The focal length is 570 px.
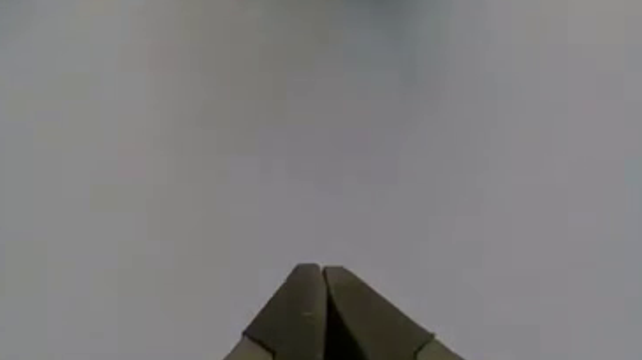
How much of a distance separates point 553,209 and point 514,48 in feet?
0.34

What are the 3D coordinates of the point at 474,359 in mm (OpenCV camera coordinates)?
(58, 69, 224)

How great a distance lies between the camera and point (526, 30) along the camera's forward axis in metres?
0.32

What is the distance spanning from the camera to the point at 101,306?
11.13 inches

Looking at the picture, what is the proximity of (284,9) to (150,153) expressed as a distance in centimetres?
13.8

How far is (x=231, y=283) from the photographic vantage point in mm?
272

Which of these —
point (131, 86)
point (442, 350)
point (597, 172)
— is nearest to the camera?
point (442, 350)

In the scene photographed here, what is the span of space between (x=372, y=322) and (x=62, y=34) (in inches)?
18.01

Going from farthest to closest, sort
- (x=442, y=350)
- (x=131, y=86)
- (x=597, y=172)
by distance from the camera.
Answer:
(x=131, y=86) > (x=597, y=172) > (x=442, y=350)

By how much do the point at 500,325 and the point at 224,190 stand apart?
155 millimetres

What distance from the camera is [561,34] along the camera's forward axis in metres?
0.32

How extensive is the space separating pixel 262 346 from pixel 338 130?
0.25 metres

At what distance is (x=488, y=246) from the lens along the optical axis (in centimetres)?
25.2

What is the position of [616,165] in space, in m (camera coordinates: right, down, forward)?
(0.127, -0.006, 0.261)

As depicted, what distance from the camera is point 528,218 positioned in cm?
25.6

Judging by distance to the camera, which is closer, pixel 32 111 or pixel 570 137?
pixel 570 137

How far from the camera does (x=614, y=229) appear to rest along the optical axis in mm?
244

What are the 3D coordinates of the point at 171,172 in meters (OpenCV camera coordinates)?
(-0.088, -0.004, 0.327)

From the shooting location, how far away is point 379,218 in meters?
0.27

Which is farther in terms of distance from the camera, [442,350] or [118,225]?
[118,225]

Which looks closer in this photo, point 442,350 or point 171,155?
point 442,350

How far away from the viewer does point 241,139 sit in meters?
0.33

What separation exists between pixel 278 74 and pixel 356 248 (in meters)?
0.14
